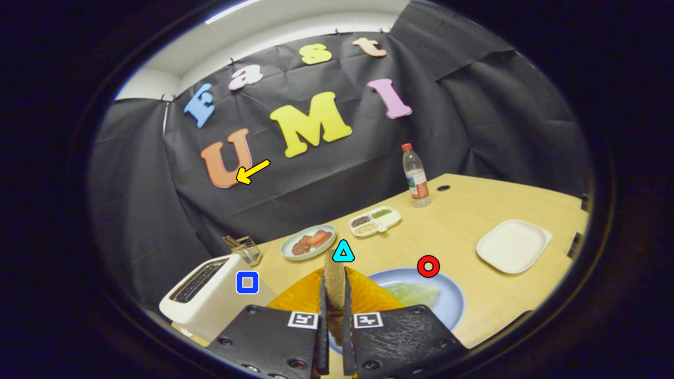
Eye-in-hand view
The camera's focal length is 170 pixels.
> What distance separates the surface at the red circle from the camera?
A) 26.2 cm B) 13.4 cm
A) 26.2 cm
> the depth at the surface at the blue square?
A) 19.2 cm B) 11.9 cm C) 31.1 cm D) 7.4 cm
A) 19.2 cm
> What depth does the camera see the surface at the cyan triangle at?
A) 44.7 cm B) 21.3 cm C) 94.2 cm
A) 44.7 cm
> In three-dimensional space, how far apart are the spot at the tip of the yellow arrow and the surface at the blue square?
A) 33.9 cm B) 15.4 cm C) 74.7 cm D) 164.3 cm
C) 74.7 cm
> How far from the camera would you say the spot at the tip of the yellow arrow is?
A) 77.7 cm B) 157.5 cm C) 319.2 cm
A) 77.7 cm
